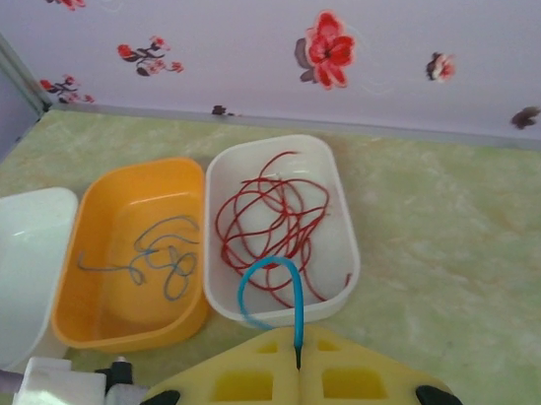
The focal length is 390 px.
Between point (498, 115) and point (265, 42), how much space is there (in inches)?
13.86

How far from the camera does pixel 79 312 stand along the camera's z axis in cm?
44.5

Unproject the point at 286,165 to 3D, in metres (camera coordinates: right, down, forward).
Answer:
(0.023, -0.053, 0.540)

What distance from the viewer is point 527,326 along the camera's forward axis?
0.38 m

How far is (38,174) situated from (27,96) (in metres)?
0.23

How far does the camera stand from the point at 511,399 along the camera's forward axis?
34.7 centimetres

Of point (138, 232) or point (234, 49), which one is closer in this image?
point (138, 232)

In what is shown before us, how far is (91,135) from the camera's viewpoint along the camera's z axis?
0.70 metres

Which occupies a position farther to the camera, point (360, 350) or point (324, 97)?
point (324, 97)

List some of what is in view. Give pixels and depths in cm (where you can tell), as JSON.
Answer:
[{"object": "grey-blue cable", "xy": [150, 251]}, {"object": "orange bin", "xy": [79, 255], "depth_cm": 47.0}, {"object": "white bin", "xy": [351, 245], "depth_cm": 40.2}, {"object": "blue cable", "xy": [299, 300]}]

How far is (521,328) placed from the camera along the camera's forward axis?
380 millimetres

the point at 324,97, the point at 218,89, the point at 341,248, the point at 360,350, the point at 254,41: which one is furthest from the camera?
the point at 218,89

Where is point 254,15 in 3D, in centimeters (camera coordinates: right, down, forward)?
(-2.2, -25.9, 52.7)

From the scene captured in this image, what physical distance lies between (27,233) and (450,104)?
0.64 m

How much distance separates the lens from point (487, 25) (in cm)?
44.1

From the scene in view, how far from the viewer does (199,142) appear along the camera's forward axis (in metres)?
0.64

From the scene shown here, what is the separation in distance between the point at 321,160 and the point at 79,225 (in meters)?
0.32

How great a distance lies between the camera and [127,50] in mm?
645
